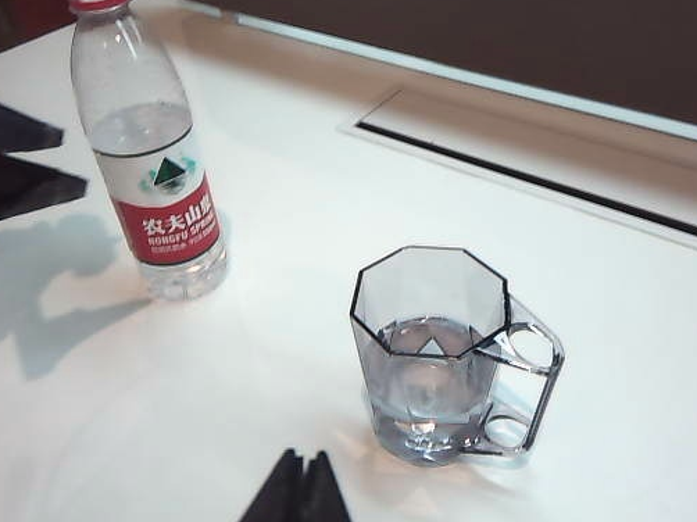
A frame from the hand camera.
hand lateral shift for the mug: right: 0.046 m
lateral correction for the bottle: left
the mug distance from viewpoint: 0.375 m
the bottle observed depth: 0.373 m
